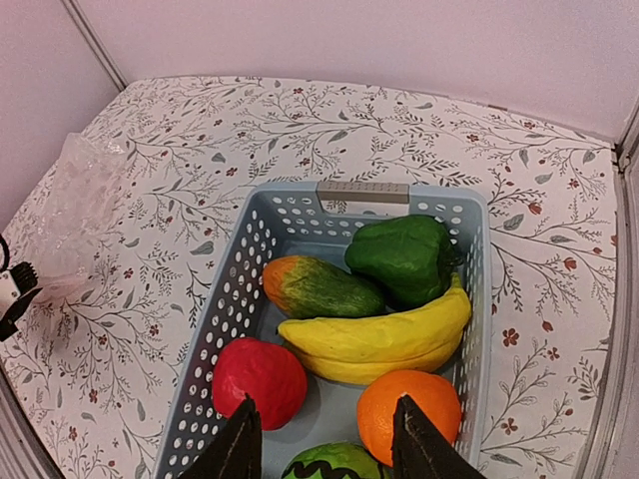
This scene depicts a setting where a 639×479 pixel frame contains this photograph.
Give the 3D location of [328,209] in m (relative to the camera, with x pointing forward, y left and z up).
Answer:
(0.306, -0.007, 0.025)

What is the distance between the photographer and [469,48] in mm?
386

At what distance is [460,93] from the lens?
453mm

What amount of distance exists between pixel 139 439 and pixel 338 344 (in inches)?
9.82

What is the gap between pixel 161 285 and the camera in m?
0.380

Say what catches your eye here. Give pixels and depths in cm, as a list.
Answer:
- blue basket [222,310]: 26.6 cm

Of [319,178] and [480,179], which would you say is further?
[319,178]

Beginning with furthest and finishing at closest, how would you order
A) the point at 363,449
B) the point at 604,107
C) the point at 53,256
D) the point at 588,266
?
the point at 53,256 > the point at 604,107 > the point at 588,266 > the point at 363,449

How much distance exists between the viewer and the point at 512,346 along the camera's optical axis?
256 millimetres

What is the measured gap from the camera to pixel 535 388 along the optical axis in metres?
0.231

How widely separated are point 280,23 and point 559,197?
0.490 meters

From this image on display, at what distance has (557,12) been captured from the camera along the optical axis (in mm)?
277

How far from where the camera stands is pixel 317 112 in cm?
49.1

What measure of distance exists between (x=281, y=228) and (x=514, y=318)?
0.800 feet

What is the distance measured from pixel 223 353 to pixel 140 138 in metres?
0.536

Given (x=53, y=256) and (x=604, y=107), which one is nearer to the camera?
(x=604, y=107)

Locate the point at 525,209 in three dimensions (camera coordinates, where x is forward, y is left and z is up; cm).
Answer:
(32.4, -22.3, 3.0)

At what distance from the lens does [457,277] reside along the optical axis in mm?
267
